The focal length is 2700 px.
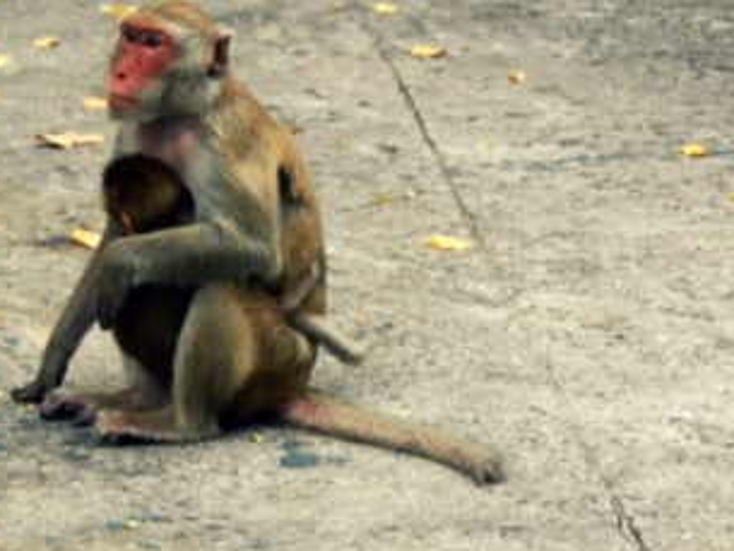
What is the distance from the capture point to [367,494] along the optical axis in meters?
4.36

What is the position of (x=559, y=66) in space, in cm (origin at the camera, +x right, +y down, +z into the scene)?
(49, -53, 682)

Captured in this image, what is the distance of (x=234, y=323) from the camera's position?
4581 millimetres

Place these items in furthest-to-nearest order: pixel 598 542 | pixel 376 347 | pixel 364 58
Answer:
pixel 364 58 → pixel 376 347 → pixel 598 542

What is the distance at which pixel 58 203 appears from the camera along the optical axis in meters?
5.80

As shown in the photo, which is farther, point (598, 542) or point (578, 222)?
point (578, 222)

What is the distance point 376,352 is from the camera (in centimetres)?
504

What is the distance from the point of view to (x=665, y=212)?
573cm

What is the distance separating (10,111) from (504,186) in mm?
1276

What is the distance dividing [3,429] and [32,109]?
1948 mm

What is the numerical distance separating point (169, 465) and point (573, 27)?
2.93 metres

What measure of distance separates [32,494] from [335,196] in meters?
1.71

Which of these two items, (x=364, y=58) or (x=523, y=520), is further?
(x=364, y=58)

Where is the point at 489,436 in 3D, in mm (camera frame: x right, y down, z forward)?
(209, 275, 4593)

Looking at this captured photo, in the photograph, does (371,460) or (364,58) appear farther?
(364,58)

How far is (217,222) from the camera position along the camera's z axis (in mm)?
4585

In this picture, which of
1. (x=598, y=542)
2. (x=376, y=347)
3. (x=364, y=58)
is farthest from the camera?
(x=364, y=58)

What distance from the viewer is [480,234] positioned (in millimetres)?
5621

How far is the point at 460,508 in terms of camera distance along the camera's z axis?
4277 mm

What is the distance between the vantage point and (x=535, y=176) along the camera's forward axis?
5975mm

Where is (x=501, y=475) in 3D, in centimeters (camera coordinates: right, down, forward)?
(22, 32, 439)

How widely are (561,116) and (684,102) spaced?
328 millimetres

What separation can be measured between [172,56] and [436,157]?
169 centimetres
